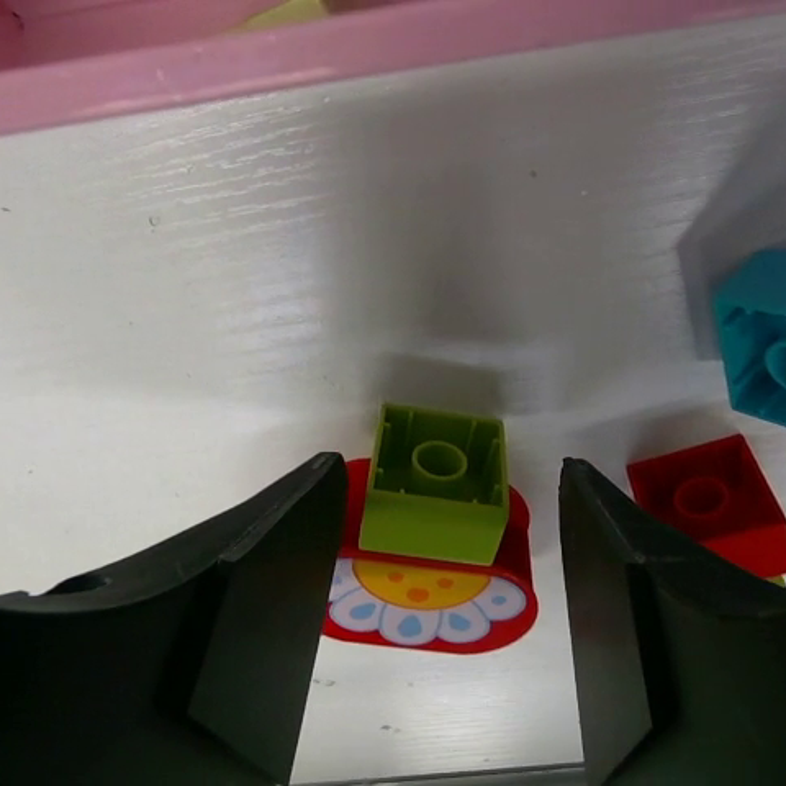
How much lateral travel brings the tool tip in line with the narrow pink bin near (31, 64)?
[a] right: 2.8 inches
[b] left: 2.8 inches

[b] left: 2.8 inches

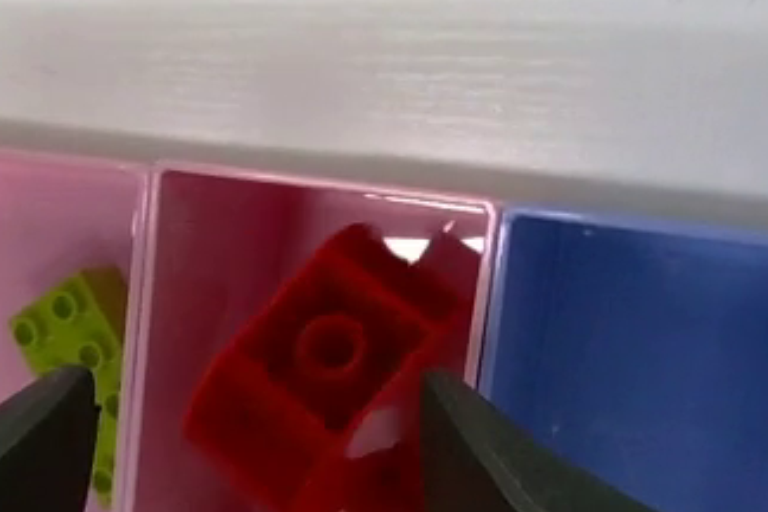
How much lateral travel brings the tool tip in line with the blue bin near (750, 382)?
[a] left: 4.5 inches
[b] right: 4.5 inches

[b] right: 4.5 inches

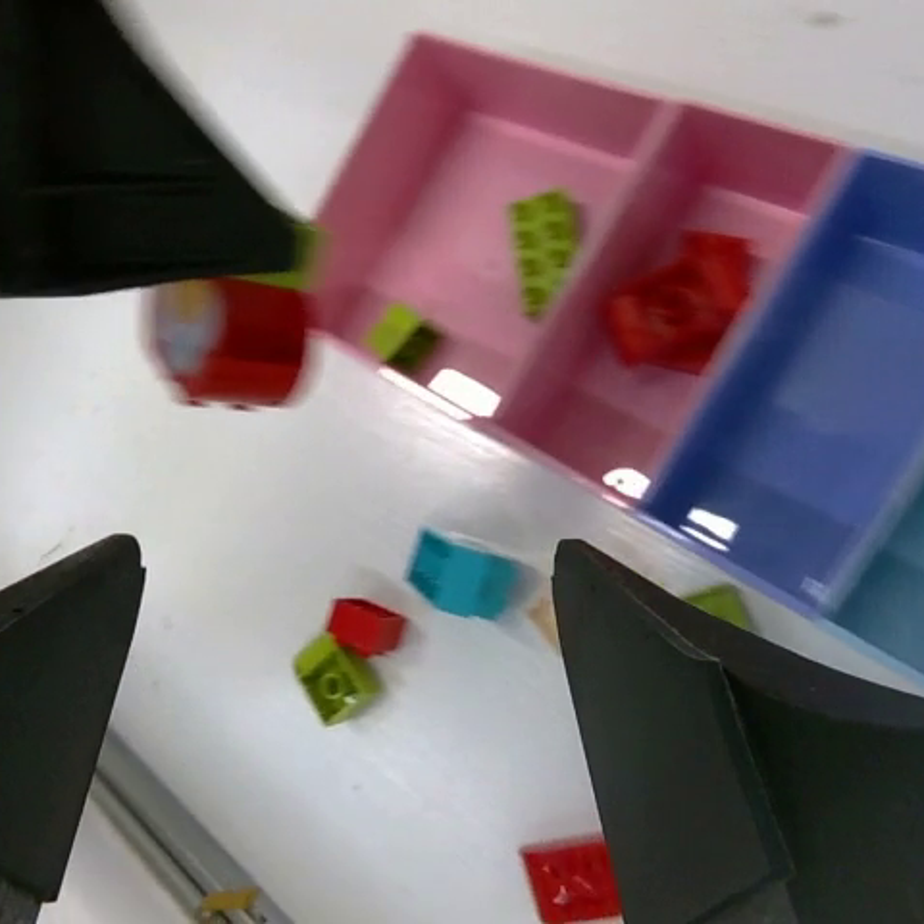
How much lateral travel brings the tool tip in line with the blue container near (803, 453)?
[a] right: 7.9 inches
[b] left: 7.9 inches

[a] right: 7.9 inches

